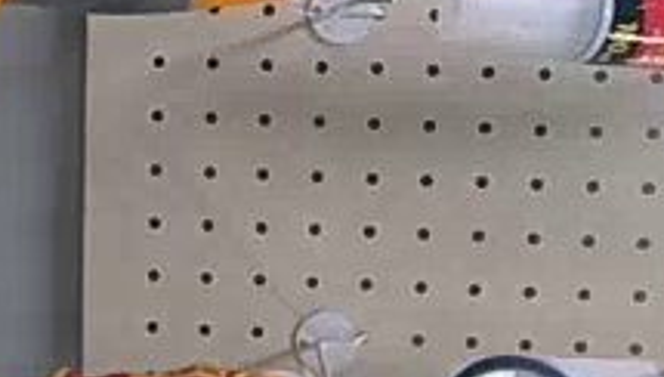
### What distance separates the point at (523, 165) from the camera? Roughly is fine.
37 centimeters.

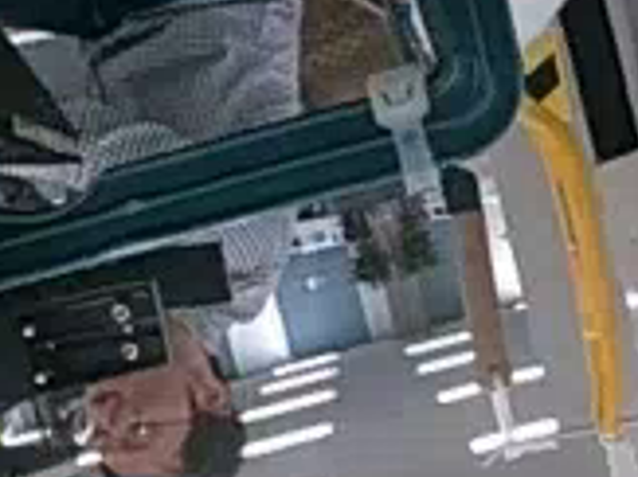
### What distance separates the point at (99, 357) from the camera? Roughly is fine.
26 centimeters.

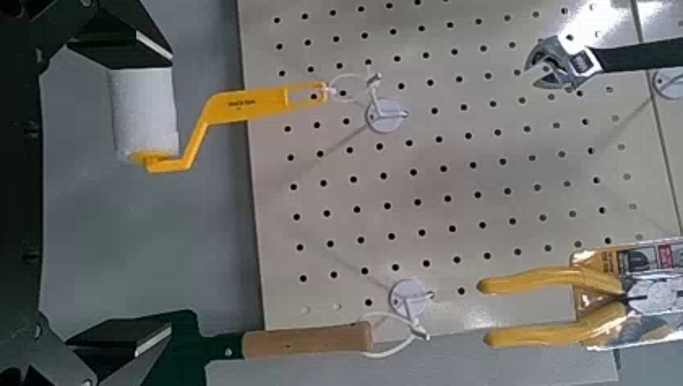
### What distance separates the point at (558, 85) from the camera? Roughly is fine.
27 centimeters.

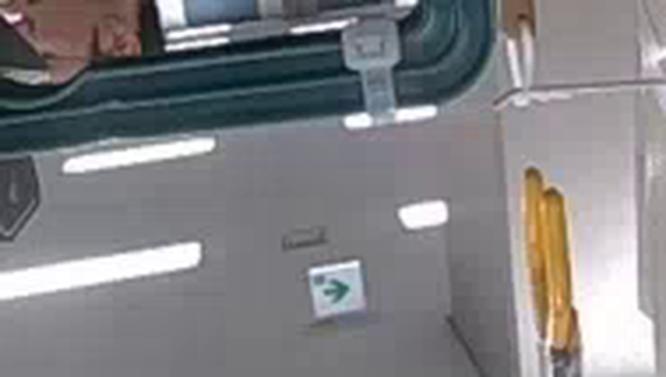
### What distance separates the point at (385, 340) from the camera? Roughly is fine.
295 centimeters.

